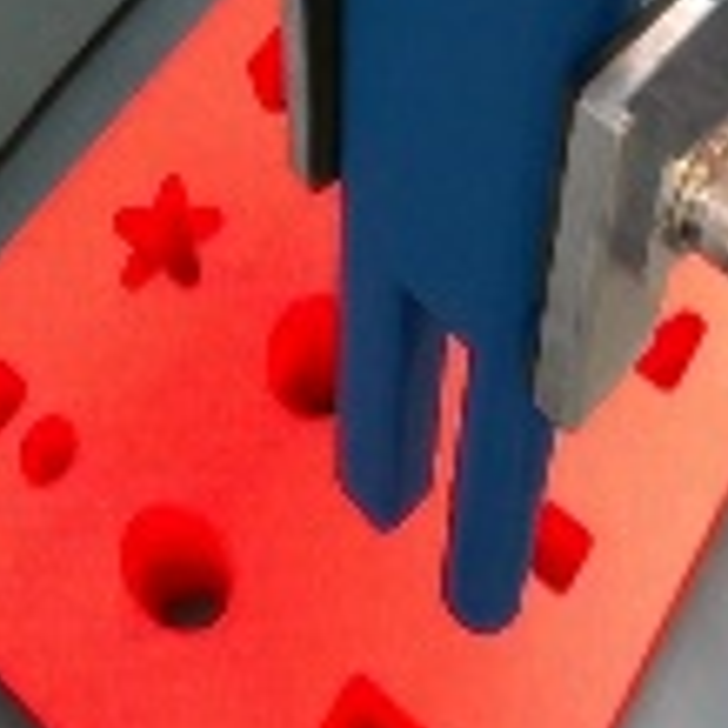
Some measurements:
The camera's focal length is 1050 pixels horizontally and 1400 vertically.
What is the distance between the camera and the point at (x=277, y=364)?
~34.8 centimetres
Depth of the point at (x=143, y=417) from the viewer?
~33.0 centimetres
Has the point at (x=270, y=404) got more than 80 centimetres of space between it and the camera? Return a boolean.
False
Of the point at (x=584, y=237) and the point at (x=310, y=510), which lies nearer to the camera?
The point at (x=584, y=237)
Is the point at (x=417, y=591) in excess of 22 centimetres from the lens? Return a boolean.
True
